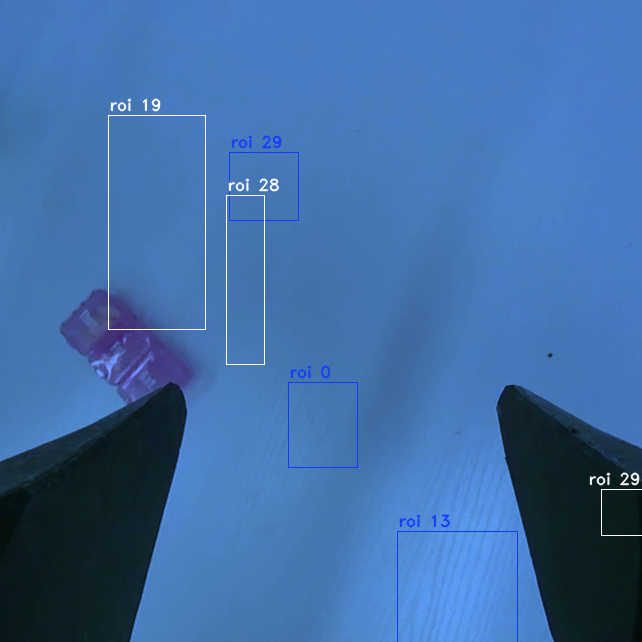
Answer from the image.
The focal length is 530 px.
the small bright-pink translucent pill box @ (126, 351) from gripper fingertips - 23.1 centimetres
